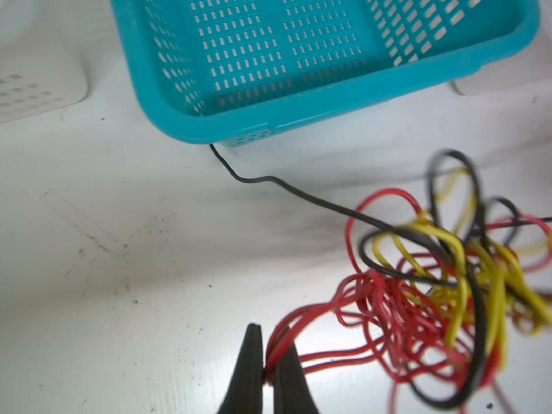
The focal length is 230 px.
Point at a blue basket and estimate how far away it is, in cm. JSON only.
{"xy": [243, 69], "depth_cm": 23.9}
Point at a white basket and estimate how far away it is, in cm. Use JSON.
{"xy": [24, 79], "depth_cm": 16.2}
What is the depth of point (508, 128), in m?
0.26
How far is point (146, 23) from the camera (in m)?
0.13
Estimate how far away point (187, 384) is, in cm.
19.3
